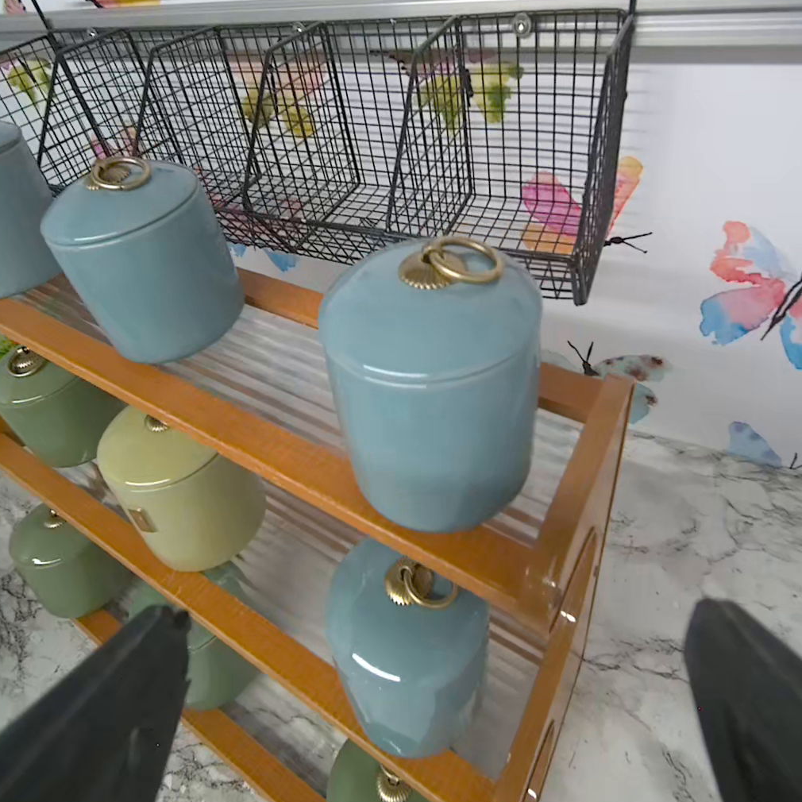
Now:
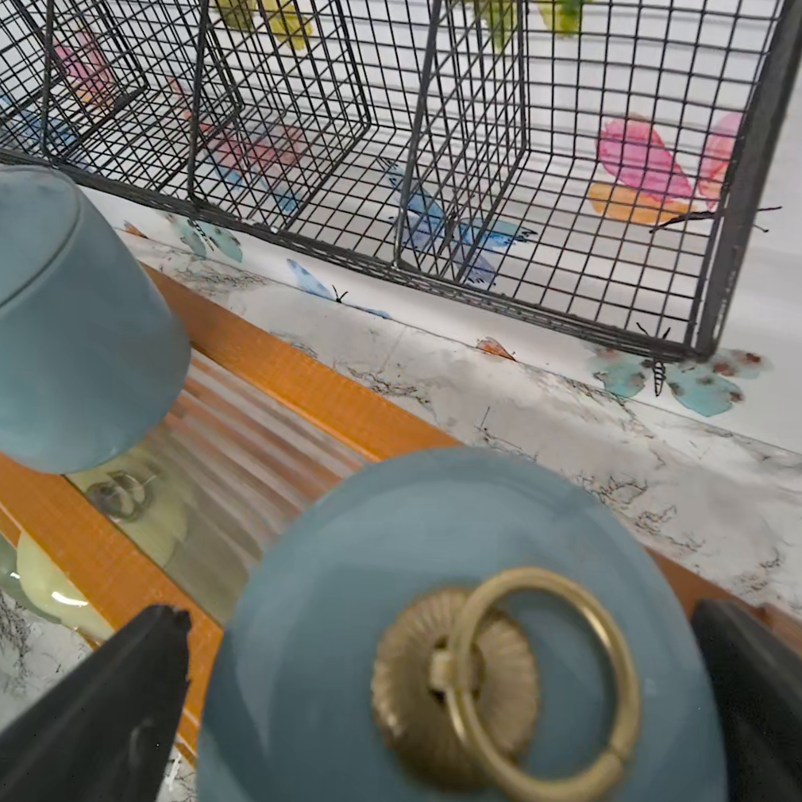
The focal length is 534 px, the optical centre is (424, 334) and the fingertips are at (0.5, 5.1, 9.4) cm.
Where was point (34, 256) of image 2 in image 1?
[173, 199]
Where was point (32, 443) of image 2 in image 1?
[139, 336]
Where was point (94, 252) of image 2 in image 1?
[201, 211]
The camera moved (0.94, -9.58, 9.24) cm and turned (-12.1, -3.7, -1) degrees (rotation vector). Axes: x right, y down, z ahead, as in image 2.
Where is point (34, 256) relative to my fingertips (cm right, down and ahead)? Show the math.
In image 1: (173, 199)
Lens distortion: small
Without the rotation = (173, 199) rotated by (12.1, 3.7, 1) degrees = (199, 72)
Parallax in y = 72 - 256 = -184 px
Pixels from centre = 72 - 334 = -262 px
Depth = (focal length * move down - pixels from centre * move ahead) / parallax = (534 * (-9.58) - (-262) * 9.24) / (-184) = (-5115.72 - (-2420.88)) / (-184) = -2694.84 / (-184) = 14.6 cm
Right of the camera: about -10.7 cm
Down from the camera: about -2.0 cm
Offset = (right, down, depth) - fingertips = (-10.7, -2.0, 14.6) - (0.5, 5.1, 9.4) = (-11.2, -7.1, 5.2) cm
Between the fingers? no
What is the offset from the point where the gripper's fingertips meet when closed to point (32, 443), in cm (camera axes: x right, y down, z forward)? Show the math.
In image 1: (139, 336)
Lens distortion: small
Without the rotation = (139, 336) rotated by (12.1, 3.7, 1) degrees = (177, 219)
Parallax in y = 219 - 443 = -224 px
Pixels from centre = 219 - 334 = -115 px
Depth = (focal length * move down - pixels from centre * move ahead) / parallax = (534 * (-9.58) - (-115) * 9.24) / (-224) = (-5115.72 - (-1062.6)) / (-224) = -4053.12 / (-224) = 18.1 cm
Right of the camera: about -13.3 cm
Down from the camera: about 3.5 cm
Offset = (right, down, depth) - fingertips = (-13.3, 3.5, 18.1) - (0.5, 5.1, 9.4) = (-13.8, -1.6, 8.7) cm
Between the fingers? no
